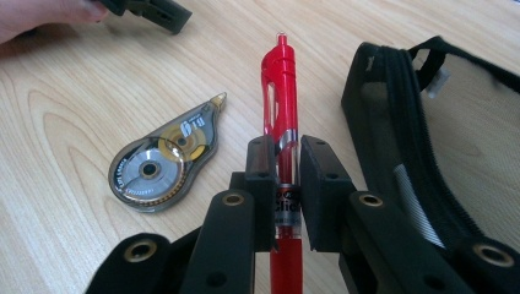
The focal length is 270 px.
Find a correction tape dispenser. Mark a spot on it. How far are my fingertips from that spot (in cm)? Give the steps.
Where the fingertips would meet: at (280, 162), depth: about 11.2 cm
Correction tape dispenser: at (164, 161), depth: about 17.0 cm
Forward = object depth - fingertip depth = 17.0 - 11.2 = 5.8 cm
Right of the fingertips: about -6.9 cm
Down from the fingertips: about 0.3 cm
Straight-line distance = sqrt(forward^2 + right^2 + down^2) = sqrt(5.8^2 + (-6.9)^2 + 0.3^2) = 9.0 cm
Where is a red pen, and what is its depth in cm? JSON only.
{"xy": [279, 110], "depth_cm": 12.6}
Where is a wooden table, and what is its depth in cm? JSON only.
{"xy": [74, 123], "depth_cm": 19.4}
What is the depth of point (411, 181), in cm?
11.3
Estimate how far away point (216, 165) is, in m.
0.185
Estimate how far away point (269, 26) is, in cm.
26.7
